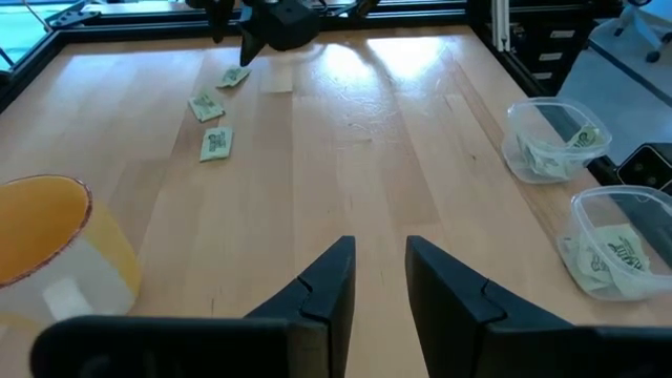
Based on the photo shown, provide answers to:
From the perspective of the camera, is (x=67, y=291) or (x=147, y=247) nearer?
(x=67, y=291)

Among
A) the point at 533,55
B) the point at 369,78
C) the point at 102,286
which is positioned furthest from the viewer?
the point at 533,55

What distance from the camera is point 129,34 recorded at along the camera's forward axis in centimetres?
58.1

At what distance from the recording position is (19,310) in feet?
0.615

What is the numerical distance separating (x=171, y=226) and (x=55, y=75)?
39.0 cm

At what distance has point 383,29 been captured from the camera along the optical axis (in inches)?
24.25

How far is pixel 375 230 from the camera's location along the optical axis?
32.3 centimetres

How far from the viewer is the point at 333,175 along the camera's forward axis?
37.1 centimetres

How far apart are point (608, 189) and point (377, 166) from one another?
211mm

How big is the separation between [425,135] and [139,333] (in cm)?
41.0

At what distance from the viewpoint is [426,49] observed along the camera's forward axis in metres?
0.566

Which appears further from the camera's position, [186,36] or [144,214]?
[186,36]

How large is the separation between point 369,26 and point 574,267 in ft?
1.675

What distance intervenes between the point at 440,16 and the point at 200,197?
533mm

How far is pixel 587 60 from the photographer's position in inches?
84.40

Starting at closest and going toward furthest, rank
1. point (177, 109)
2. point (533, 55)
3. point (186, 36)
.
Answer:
point (177, 109) < point (186, 36) < point (533, 55)

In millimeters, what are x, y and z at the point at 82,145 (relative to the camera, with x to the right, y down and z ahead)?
(-308, -56, 403)

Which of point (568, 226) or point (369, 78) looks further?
point (369, 78)

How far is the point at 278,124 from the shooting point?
0.431 metres

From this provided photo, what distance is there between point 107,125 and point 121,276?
0.277 metres

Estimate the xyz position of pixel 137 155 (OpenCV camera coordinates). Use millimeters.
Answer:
(-235, -42, 392)

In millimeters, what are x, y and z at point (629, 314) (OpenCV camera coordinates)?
(232, 98, 269)

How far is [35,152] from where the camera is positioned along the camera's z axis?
394 millimetres
